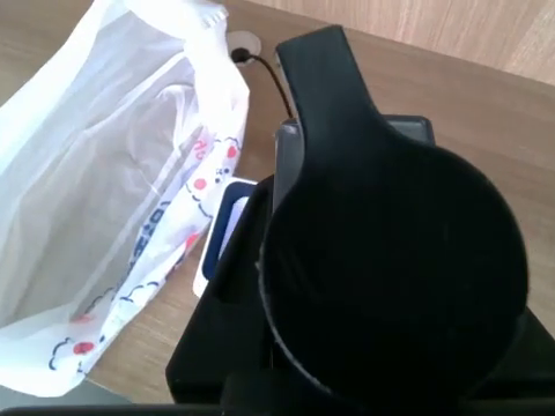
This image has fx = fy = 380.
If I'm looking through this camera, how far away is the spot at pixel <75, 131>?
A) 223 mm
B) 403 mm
B)
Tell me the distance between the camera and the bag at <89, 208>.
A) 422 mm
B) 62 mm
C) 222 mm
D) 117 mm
A)
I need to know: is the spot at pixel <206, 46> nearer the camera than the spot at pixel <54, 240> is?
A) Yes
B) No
A)
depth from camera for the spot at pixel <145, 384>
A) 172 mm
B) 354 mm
B)
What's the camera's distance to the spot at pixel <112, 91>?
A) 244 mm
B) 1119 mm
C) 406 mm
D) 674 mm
C)
